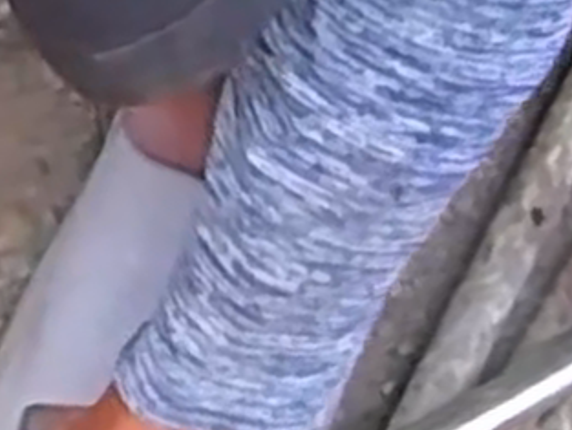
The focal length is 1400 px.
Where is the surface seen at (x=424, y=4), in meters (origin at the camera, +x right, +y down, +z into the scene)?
(0.032, -0.049, 0.325)

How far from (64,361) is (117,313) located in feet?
0.085

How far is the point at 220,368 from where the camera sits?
0.373 meters

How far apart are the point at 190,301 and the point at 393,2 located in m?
0.098

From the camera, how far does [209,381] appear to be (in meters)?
0.375

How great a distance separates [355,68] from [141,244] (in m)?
0.162

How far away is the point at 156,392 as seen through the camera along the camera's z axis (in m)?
0.378

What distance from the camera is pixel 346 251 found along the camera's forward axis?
36.0cm

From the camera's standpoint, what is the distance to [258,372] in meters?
0.377

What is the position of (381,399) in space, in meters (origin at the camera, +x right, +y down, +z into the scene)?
(0.037, 0.071, 0.538)

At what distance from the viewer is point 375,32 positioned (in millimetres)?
331

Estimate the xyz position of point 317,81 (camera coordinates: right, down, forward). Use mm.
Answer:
(8, -33, 342)

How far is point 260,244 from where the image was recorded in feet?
1.171

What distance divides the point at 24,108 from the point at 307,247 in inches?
9.62

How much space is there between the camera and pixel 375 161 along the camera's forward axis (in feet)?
1.136

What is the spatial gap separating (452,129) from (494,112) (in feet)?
0.038

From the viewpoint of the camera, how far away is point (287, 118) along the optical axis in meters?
0.347
